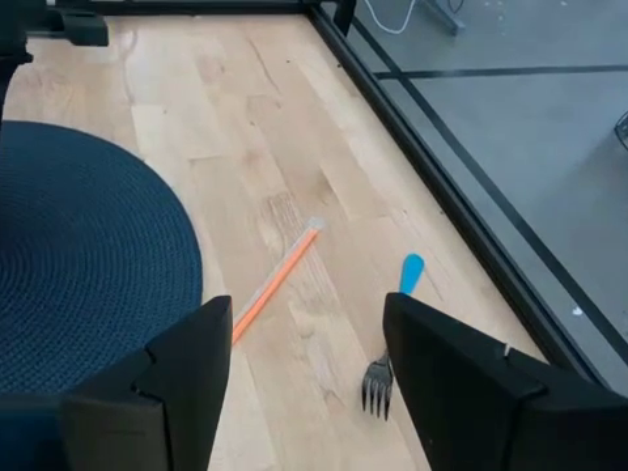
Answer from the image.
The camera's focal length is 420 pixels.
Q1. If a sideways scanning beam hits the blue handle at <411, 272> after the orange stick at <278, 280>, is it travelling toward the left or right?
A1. right

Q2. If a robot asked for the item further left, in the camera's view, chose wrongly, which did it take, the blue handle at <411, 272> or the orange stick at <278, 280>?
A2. the blue handle

